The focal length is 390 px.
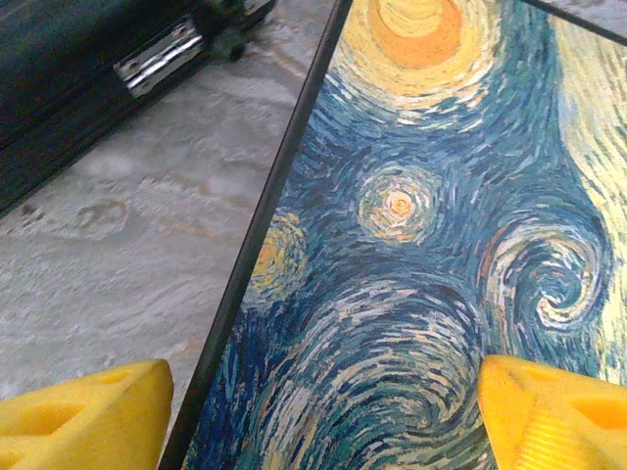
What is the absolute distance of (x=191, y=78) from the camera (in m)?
0.178

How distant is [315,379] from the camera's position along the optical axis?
89 mm

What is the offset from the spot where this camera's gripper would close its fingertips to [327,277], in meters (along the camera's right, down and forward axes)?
(0.002, -0.024, 0.002)

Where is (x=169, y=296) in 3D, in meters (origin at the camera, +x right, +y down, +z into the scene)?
(-0.061, 0.026, 0.166)

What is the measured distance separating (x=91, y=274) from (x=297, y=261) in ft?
0.371

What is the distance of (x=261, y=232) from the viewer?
97mm

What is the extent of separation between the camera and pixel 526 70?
11.9cm

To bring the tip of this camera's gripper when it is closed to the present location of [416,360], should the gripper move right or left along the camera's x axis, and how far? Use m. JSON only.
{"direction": "right", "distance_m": 0.024}

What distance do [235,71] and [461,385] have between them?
162 mm

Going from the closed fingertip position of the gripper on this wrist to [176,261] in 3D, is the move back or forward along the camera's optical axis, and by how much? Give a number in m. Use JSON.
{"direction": "forward", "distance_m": 0.075}

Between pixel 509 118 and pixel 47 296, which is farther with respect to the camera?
pixel 47 296

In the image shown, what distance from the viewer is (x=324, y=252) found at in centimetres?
9.7

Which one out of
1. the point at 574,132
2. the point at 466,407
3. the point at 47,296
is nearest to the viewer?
the point at 466,407

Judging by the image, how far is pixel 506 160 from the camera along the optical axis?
110 millimetres

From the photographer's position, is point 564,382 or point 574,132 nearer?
point 564,382

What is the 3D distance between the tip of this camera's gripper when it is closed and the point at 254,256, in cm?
3.3

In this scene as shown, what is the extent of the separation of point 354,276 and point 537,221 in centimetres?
5.4

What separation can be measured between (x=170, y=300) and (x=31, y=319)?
0.055 meters

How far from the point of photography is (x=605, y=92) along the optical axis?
0.396 feet

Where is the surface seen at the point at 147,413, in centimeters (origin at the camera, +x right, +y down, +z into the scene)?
(-3.5, 3.8, 8.1)

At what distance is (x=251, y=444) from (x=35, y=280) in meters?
0.128

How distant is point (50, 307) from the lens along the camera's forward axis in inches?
6.23

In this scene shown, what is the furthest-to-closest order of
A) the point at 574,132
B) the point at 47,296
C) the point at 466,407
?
the point at 47,296
the point at 574,132
the point at 466,407

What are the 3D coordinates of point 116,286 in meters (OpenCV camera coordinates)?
(-0.084, 0.022, 0.163)

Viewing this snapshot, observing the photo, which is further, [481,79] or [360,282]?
[481,79]

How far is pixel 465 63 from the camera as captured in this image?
0.384 ft

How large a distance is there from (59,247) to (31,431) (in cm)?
11.4
